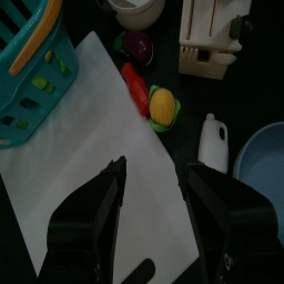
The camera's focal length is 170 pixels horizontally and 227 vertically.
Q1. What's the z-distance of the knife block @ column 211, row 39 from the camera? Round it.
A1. Approx. 18 cm

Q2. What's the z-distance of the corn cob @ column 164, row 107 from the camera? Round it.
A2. Approx. 21 cm

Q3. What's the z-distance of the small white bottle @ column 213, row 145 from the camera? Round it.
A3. Approx. 22 cm

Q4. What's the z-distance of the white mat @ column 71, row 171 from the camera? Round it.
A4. Approx. 28 cm

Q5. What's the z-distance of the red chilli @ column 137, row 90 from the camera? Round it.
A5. Approx. 25 cm

